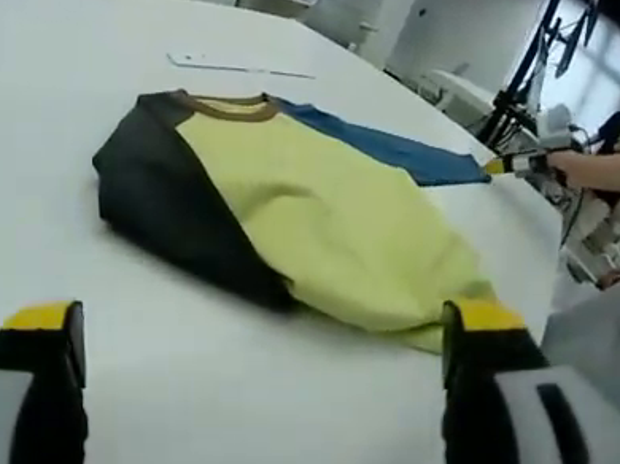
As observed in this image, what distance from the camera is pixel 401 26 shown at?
3.894 metres

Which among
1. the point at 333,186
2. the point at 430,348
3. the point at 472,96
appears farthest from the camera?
the point at 472,96

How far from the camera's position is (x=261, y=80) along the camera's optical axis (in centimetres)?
48.3

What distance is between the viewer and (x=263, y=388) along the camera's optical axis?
17.0 centimetres

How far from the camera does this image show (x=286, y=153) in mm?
321

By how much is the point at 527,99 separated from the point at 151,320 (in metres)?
1.175

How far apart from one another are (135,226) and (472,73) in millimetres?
5019

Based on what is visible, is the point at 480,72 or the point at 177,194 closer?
the point at 177,194

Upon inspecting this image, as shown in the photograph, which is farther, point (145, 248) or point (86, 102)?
point (86, 102)

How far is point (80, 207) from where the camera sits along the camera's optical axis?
192 mm

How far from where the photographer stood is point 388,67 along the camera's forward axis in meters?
4.608

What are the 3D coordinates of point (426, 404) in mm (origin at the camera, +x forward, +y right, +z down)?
(197, 82, 120)

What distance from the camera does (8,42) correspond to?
0.276 m

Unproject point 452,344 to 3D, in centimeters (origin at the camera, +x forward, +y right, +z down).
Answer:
(9.8, 4.6, 3.8)

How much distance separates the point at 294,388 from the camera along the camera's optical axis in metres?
0.177

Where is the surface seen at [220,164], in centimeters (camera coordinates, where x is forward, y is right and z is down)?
(23.6, -6.6, -4.9)

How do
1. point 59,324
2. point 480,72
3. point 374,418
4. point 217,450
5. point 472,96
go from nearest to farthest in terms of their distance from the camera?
point 59,324
point 217,450
point 374,418
point 472,96
point 480,72

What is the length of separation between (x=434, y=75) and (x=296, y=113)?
7.502 feet

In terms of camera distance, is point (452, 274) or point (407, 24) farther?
point (407, 24)

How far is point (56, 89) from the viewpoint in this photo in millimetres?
261

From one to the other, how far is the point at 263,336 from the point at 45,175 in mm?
197

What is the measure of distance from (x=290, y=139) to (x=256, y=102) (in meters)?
0.096

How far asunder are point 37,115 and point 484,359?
36.6 cm
